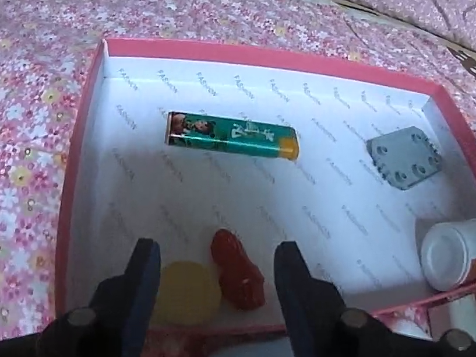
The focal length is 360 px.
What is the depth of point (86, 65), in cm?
24.5
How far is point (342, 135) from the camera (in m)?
0.24
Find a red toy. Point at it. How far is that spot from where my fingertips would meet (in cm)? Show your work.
Where the fingertips would meet: at (213, 250), depth ≈ 13.1 cm
Red toy: at (237, 276), depth ≈ 15.9 cm
Forward = object depth - fingertip depth = 15.9 - 13.1 = 2.8 cm
Right of the fingertips ≈ 1.1 cm
Down from the fingertips ≈ 2.0 cm
Distance = √(forward² + right² + down²) = √(2.8² + 1.1² + 2.0²) = 3.6 cm
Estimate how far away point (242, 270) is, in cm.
16.1
